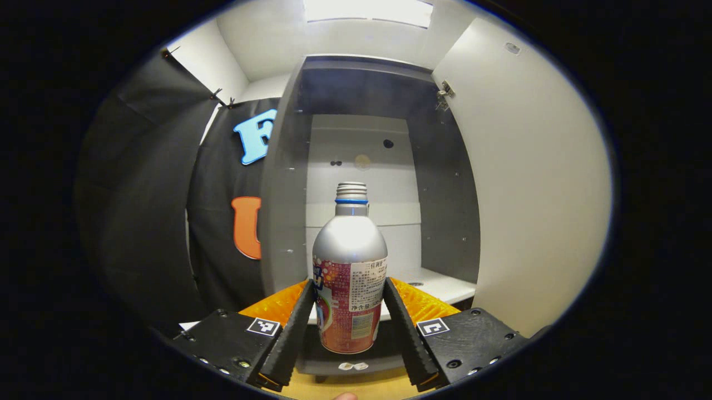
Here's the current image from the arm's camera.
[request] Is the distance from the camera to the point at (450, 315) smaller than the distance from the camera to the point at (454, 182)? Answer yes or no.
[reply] yes
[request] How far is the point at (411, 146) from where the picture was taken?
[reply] 58.2 cm
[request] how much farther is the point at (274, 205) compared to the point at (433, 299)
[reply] 13.1 cm
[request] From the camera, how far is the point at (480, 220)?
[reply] 26.5 cm
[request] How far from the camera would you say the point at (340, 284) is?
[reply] 10.8 cm
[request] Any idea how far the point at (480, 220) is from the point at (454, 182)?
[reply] 12.6 cm
